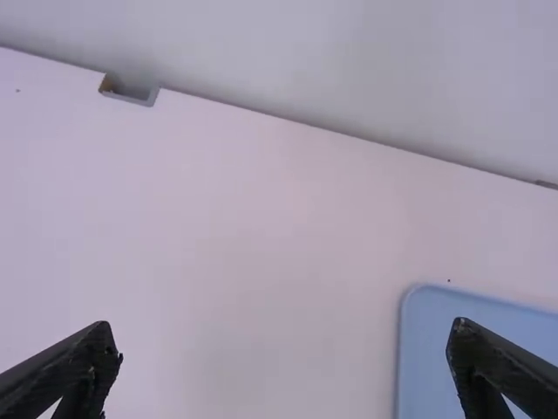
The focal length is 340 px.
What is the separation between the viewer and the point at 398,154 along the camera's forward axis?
445mm

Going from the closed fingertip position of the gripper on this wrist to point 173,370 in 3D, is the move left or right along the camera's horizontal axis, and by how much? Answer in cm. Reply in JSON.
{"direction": "left", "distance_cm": 9.6}

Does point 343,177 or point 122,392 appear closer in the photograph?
point 122,392

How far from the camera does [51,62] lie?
403 millimetres

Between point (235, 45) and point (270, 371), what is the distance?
0.338m

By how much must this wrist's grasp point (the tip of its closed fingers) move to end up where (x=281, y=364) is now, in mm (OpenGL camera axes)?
(0, -108, -228)

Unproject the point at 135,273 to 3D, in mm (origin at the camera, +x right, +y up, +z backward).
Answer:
(-140, -58, -329)

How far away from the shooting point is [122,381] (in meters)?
0.294

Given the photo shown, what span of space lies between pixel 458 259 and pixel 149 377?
35.2 cm

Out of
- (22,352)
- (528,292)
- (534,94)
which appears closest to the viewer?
(22,352)

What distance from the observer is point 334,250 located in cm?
37.6

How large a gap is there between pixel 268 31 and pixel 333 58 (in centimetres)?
7.4

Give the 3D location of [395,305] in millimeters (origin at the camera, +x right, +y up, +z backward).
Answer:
(124, -98, -366)

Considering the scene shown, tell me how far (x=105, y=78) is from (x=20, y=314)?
27.7 centimetres

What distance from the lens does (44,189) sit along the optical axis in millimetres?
343

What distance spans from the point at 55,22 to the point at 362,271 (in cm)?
44.4

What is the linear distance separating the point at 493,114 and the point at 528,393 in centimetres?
41.6

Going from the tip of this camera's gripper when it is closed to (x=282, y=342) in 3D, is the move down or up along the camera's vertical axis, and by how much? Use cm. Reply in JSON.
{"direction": "down", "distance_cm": 9.0}

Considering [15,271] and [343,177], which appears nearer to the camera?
[15,271]

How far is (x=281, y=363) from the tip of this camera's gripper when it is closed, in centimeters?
25.2

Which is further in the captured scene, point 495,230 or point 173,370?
point 495,230

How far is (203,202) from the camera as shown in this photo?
37.0 centimetres

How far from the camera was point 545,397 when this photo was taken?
0.200ft

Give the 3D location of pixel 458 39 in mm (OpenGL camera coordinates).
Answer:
(169, 165, -322)

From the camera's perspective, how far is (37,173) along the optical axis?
0.349 meters

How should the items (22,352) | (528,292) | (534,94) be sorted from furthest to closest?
(528,292) > (534,94) > (22,352)

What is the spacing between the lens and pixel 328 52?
0.360m
